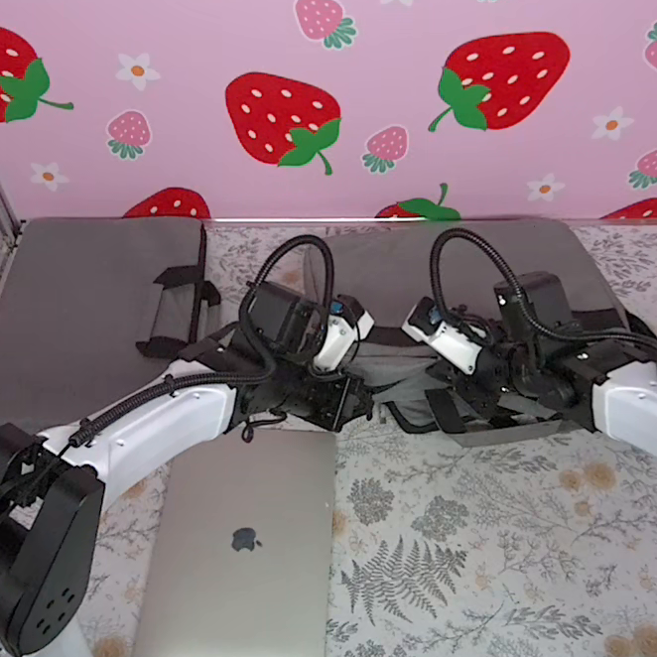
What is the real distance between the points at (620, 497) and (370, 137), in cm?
63.5
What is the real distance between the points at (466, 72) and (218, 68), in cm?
36.2
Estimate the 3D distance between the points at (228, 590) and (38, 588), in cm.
44.0
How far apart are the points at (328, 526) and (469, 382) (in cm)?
26.3
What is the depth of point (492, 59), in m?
1.046
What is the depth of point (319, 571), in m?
0.871
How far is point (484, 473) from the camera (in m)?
0.951
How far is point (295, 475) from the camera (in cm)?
95.1
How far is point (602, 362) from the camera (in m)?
0.651
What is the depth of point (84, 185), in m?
1.212
